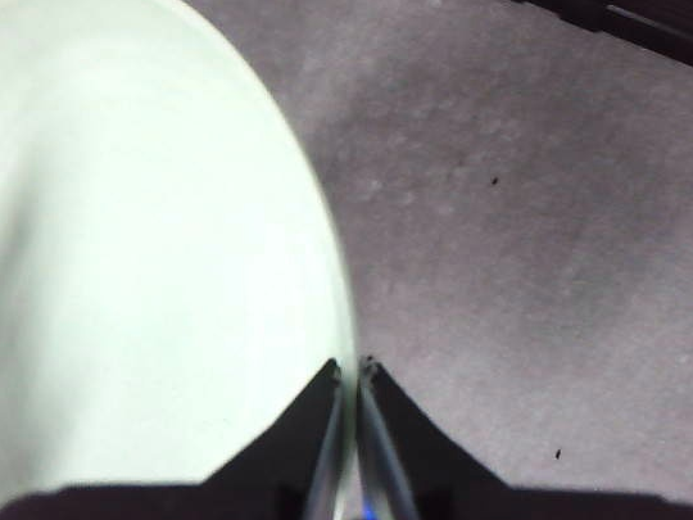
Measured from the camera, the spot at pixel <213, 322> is 0.16 metres away.
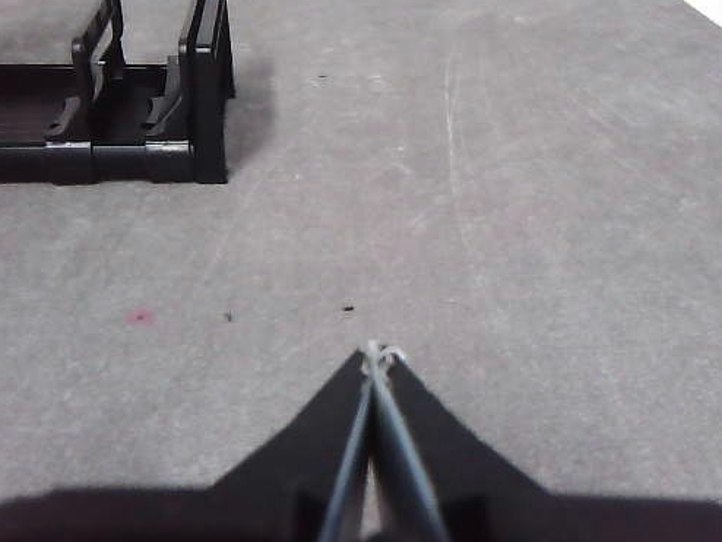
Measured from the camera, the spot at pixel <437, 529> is 0.08 metres away.
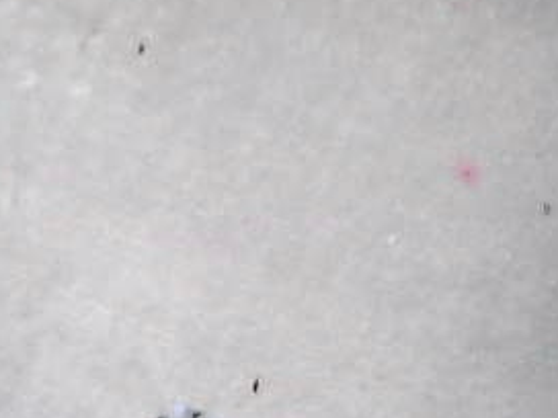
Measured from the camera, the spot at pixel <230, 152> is 0.42 metres away.
